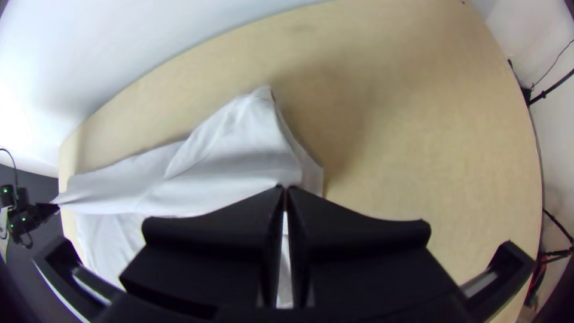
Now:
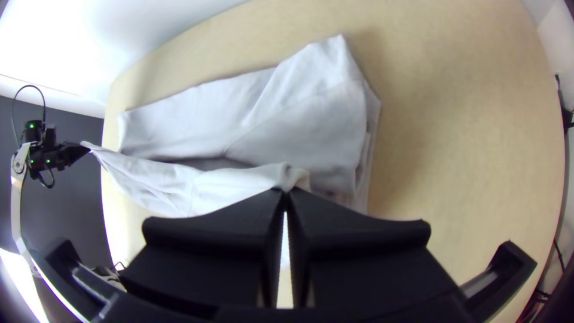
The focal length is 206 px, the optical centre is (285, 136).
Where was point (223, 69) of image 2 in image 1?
[153, 142]
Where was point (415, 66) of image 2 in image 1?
[359, 114]
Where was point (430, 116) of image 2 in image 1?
[382, 168]
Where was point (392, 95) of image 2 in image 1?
[336, 154]
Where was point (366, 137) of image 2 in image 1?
hidden
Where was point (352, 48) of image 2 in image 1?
[284, 105]
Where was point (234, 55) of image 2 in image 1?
[162, 126]
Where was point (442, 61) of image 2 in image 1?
[389, 100]
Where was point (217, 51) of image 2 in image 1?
[146, 121]
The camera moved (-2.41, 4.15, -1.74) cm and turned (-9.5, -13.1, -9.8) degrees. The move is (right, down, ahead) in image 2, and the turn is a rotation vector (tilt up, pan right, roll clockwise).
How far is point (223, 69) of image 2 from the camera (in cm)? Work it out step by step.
Match in image 1: (153, 142)
Lens distortion: too large to triangulate
Estimated depth ≈ 29.5 cm
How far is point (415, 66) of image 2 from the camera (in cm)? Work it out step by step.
Match in image 1: (359, 114)
Lens distortion: too large to triangulate
Estimated depth ≈ 18.5 cm
